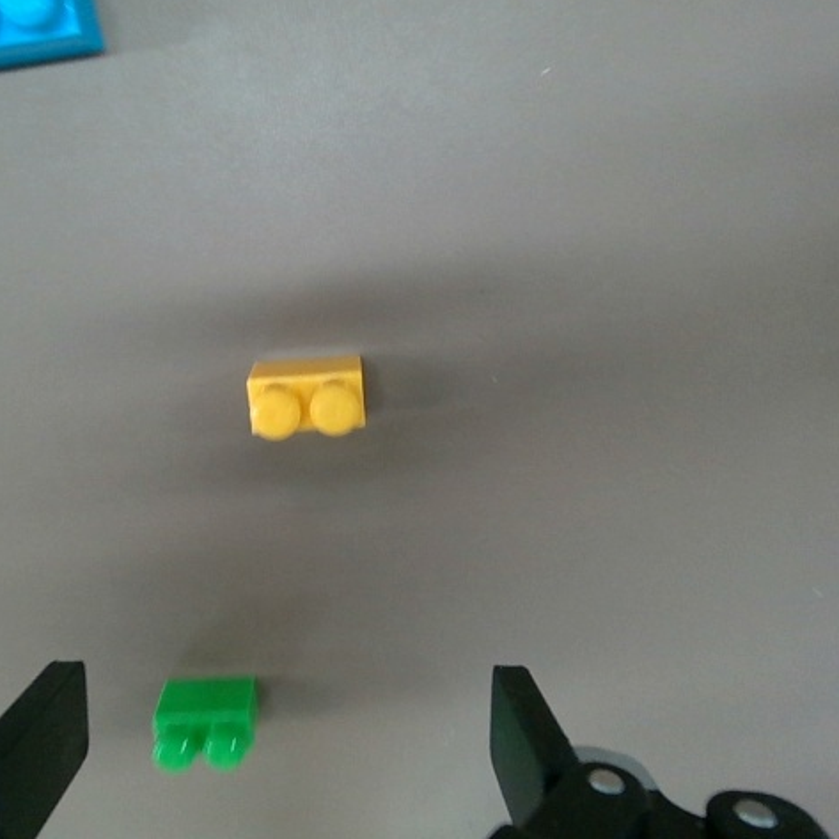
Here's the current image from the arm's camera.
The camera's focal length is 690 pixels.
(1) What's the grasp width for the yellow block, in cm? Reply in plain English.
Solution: Approximately 4.1 cm.
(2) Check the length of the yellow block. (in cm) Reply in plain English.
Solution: Somewhere around 6.0 cm.
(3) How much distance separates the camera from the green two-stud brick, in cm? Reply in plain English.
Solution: Depth: 44.8 cm.
